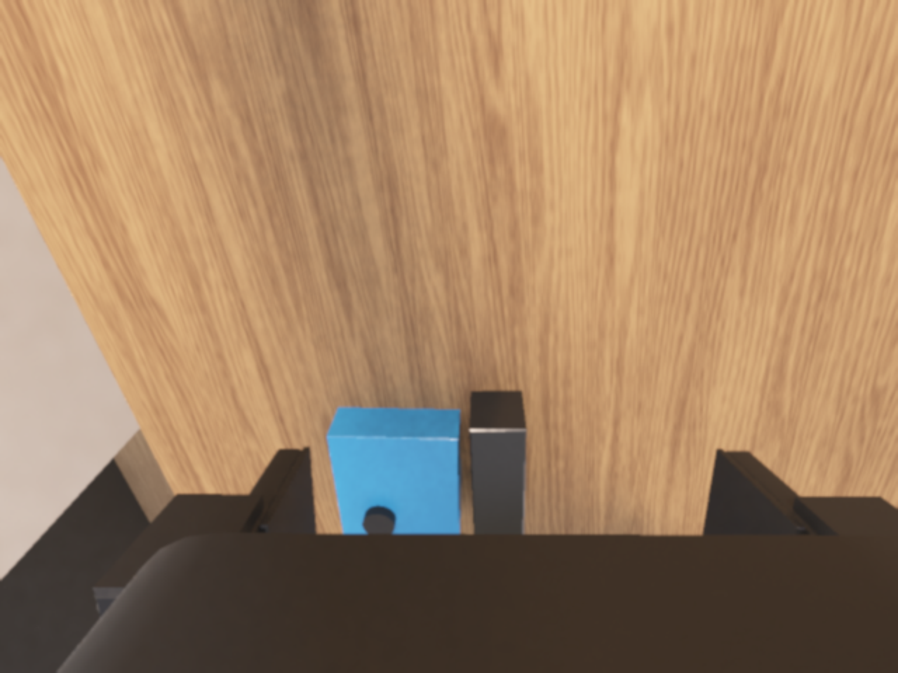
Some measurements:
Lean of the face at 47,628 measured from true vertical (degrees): 0 deg
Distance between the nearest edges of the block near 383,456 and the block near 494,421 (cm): 0.6 centimetres
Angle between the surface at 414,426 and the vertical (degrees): 0 deg
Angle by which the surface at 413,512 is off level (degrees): 0 deg
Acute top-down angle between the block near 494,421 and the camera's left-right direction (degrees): 87 deg
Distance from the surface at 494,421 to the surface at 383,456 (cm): 6.5 centimetres
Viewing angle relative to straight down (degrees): 29 deg
